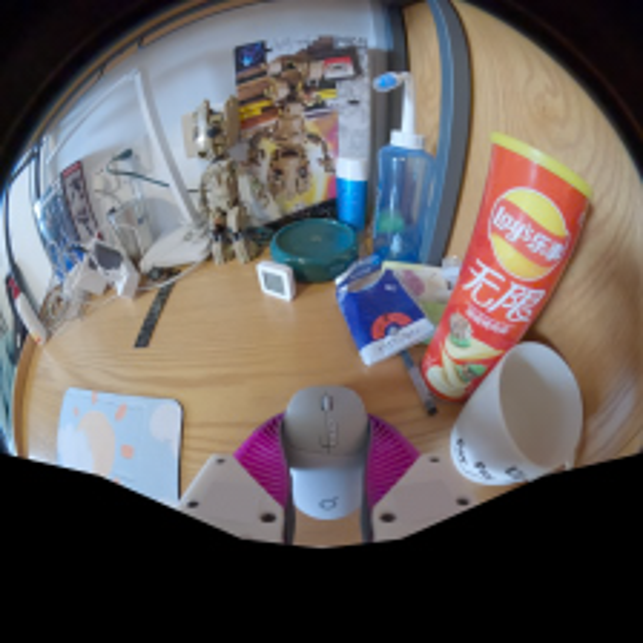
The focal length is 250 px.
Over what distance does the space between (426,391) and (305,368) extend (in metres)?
0.13

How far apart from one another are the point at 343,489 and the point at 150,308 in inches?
14.57

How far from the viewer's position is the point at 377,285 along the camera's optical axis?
0.30 metres

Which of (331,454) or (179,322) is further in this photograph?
(179,322)

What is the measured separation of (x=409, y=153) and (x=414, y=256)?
0.16 m

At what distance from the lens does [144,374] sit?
25.1 cm

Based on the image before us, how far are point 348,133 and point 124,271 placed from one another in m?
0.44

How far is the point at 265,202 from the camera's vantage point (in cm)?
39.7

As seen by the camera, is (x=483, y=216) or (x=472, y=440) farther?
(x=472, y=440)

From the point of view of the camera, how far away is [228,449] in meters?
0.20

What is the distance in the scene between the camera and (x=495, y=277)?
0.408 feet

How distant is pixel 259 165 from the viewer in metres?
0.34

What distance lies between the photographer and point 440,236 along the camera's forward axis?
302mm

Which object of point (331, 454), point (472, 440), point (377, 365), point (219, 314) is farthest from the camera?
point (219, 314)

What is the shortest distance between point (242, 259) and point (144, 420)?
0.923ft

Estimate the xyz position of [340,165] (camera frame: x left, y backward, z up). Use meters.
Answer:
(-0.027, -0.325, 0.234)

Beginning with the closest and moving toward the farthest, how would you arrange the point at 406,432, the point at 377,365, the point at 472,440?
1. the point at 472,440
2. the point at 406,432
3. the point at 377,365

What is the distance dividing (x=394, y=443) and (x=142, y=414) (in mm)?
264

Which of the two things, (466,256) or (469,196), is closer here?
(466,256)

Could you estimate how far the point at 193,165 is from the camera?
0.36 meters

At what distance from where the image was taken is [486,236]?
0.393 feet

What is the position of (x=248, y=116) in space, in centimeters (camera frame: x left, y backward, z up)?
(11.4, -27.5, 31.6)

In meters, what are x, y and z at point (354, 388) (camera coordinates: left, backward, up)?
(-0.032, -0.243, -0.068)
